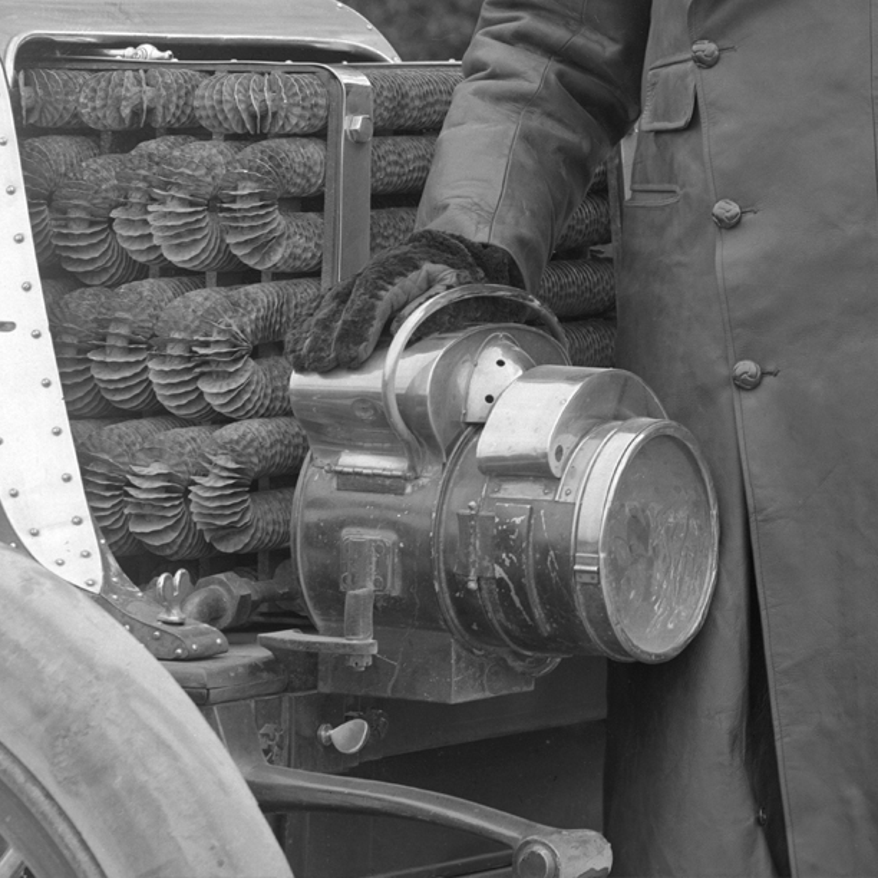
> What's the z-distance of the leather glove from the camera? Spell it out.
One hundred seventy-five centimetres.
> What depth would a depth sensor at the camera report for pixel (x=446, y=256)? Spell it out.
One hundred eighty-one centimetres.
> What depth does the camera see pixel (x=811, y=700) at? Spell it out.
One hundred eighty centimetres.
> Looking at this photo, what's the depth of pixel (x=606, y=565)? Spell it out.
One hundred sixty-seven centimetres.
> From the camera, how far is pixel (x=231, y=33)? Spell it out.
Two hundred fifteen centimetres.
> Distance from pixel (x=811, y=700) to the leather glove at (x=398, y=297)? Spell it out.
Forty-three centimetres.
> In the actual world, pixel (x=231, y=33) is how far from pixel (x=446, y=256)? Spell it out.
Forty-four centimetres.
